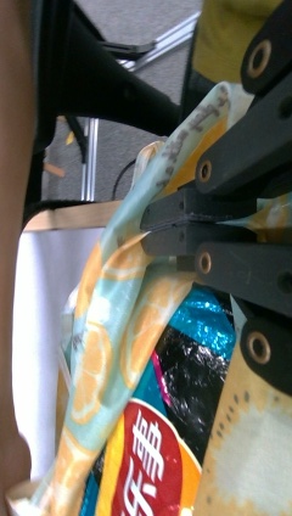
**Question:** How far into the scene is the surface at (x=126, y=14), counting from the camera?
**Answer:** Approx. 48.2 in

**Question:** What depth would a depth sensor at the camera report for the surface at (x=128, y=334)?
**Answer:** Approx. 4.9 in

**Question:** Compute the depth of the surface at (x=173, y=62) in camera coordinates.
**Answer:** Approx. 41.8 in

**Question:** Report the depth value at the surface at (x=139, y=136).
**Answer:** Approx. 45.0 in

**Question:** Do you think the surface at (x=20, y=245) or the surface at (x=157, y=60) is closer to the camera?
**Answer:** The surface at (x=20, y=245)

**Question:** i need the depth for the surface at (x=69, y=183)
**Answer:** Approx. 54.4 in

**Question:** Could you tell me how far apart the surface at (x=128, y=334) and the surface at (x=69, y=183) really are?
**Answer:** Approx. 54.5 in

